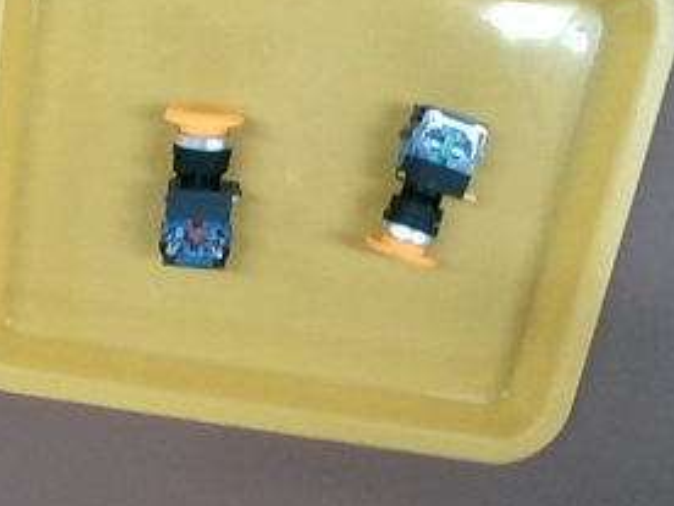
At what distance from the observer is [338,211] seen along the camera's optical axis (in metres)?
0.51

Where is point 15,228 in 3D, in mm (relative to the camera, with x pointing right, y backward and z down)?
(-171, -487, -13)

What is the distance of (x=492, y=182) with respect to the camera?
51.9 centimetres

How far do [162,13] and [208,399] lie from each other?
7.87 inches

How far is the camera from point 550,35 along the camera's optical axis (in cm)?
50.5

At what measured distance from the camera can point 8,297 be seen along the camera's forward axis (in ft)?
1.62

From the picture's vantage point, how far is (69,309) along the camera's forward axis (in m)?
0.50

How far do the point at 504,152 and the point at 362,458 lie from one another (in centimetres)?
18.5

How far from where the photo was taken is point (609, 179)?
1.652ft

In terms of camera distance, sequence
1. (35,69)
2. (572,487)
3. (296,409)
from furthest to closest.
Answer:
(572,487) > (296,409) > (35,69)

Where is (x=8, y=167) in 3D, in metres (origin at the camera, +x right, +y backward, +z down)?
(-0.170, -0.475, -0.045)

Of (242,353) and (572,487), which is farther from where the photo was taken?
(572,487)

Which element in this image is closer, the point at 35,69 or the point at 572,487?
the point at 35,69

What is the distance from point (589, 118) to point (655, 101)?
3.4 cm

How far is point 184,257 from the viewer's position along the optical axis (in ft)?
1.55

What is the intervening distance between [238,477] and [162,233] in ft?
0.51

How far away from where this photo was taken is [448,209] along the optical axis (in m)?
0.52

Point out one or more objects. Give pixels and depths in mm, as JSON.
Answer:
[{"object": "tray", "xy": [47, 380], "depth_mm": 481}]
